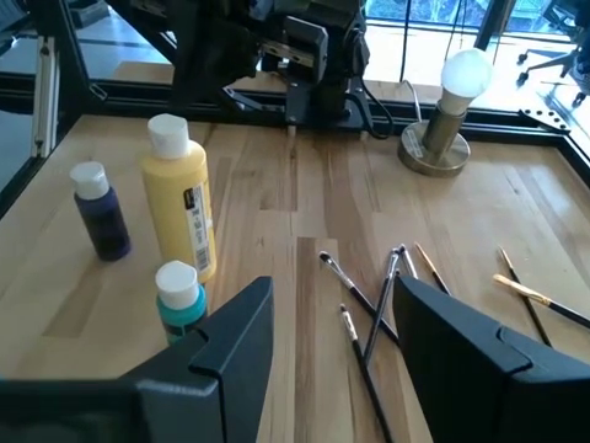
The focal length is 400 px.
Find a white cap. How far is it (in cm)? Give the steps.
Position in the image: (89, 176)
Edge pixels: (84, 163), (96, 198)
Apparent size = √((96 − 84)² + (198 − 163)²) = 37 px
Actual size ≈ 3.1 cm
Distance from the camera = focal length × actual size / apparent size = 400 × 3.1 / 37 = 33.5 cm
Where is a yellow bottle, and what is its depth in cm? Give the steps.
Position in the image: (176, 165)
Edge pixels: (148, 202), (208, 196)
Apparent size = √((208 − 148)² + (202 − 196)²) = 60 px
Actual size ≈ 4.6 cm
Distance from the camera = focal length × actual size / apparent size = 400 × 4.6 / 60 = 30.7 cm
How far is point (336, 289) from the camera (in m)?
0.391
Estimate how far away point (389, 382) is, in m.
0.329
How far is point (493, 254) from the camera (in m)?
0.442
